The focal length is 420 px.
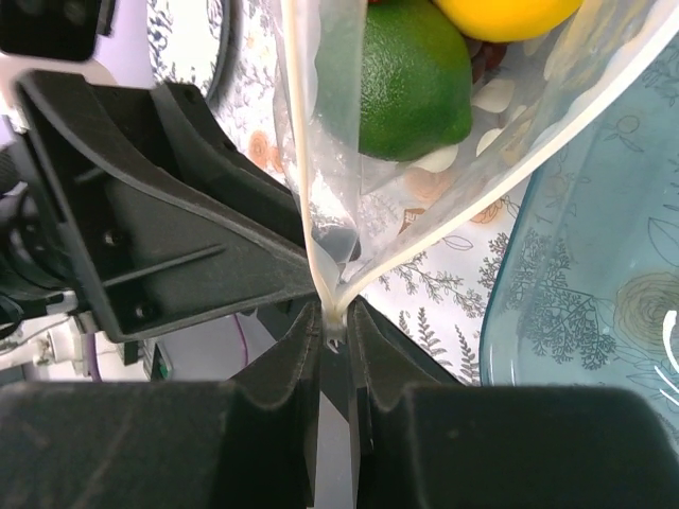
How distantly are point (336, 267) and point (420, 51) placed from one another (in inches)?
3.53

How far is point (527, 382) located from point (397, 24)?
203 mm

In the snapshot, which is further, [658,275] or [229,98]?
[229,98]

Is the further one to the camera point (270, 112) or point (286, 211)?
point (270, 112)

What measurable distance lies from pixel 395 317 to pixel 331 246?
7.25 inches

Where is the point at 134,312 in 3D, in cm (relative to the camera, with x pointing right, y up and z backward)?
(-7.8, -2.0, -15.7)

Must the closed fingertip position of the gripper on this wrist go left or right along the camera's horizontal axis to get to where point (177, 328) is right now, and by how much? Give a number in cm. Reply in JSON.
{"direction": "left", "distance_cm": 5.9}

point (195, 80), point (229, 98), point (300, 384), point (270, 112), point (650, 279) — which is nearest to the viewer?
point (300, 384)

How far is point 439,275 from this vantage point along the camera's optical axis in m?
0.279

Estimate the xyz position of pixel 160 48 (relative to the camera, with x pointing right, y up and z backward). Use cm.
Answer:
(-23.4, 27.6, -53.9)

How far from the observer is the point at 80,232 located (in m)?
0.144

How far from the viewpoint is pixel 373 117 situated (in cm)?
16.9

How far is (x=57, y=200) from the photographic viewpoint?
0.152 meters

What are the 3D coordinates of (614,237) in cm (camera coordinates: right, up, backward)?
(13.2, 1.1, -19.8)

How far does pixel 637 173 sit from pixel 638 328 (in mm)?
73

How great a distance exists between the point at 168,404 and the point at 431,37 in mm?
166

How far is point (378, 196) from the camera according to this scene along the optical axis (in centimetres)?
29.7

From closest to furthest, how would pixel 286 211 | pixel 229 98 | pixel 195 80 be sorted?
pixel 286 211 → pixel 229 98 → pixel 195 80

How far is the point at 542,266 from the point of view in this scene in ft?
0.742

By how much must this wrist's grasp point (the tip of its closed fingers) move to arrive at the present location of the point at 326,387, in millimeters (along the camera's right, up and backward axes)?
(-12, -104, -249)

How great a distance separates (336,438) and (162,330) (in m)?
0.292

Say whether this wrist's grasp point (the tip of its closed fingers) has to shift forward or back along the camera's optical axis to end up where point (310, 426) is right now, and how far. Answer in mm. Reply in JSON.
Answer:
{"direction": "back", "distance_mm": 78}

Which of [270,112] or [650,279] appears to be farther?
[270,112]

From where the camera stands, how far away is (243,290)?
5.77 inches

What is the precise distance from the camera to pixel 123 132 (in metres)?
0.165

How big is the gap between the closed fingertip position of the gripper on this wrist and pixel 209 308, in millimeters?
47

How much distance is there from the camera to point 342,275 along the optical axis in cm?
14.3
